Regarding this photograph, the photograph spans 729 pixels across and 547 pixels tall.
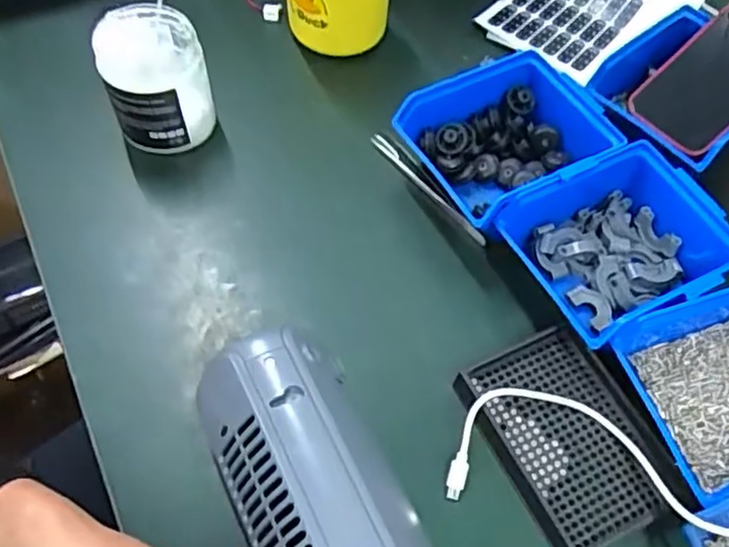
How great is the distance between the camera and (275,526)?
329 millimetres

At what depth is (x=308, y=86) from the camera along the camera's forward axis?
0.62 metres

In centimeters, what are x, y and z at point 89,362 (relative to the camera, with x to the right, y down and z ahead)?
(-18.2, 6.0, 45.5)

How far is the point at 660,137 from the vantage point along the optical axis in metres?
0.52

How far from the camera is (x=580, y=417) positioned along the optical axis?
1.377 ft

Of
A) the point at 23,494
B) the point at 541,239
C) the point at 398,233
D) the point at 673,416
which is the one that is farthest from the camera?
the point at 398,233

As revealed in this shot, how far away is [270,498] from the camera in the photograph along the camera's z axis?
33.4 cm

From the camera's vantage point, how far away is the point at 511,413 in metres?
0.42

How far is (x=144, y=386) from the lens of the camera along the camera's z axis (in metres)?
0.45

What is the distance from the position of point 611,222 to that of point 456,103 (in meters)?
0.15

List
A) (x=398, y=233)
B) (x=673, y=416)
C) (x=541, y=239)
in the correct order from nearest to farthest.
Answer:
(x=673, y=416) → (x=541, y=239) → (x=398, y=233)

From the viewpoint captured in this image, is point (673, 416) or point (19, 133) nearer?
point (673, 416)

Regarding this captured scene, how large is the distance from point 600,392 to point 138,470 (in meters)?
0.30

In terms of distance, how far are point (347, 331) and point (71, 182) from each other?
10.14 inches

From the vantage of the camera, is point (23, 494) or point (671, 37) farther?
point (671, 37)

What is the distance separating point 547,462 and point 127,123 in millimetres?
394

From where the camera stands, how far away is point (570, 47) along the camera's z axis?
0.65 m

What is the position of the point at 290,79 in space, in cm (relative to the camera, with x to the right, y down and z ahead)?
(-6.6, -17.4, 62.9)

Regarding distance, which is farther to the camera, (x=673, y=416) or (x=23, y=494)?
(x=673, y=416)

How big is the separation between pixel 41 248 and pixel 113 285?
6.8 centimetres

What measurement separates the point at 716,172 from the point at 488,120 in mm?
181

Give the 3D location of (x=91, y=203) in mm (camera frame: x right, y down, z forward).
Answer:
(-213, -53, 546)

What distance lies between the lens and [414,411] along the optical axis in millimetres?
447
